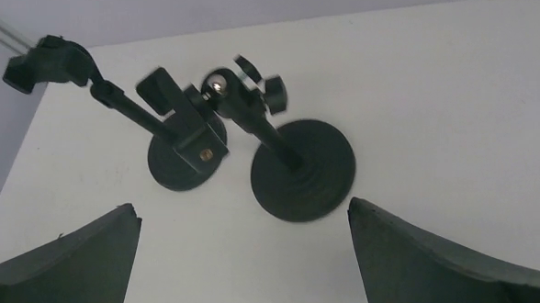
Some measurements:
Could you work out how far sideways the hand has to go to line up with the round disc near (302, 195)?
6cm to the right
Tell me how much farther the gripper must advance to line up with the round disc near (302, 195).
12cm
